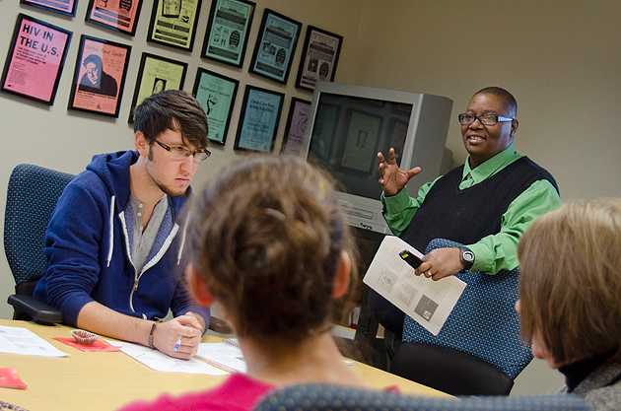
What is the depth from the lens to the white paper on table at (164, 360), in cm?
139.5
